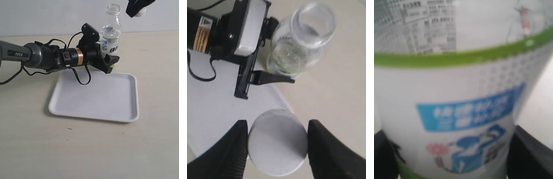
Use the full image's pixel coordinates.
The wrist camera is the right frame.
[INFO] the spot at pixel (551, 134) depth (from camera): 18.3 cm
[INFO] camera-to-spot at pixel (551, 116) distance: 20.0 cm
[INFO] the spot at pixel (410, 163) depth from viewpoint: 6.7 cm
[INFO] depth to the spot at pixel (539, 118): 19.8 cm
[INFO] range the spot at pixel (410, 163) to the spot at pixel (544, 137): 15.0 cm
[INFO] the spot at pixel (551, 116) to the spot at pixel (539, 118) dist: 1.3 cm
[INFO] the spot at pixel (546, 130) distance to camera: 18.7 cm
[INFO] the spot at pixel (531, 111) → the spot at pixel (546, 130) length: 2.5 cm
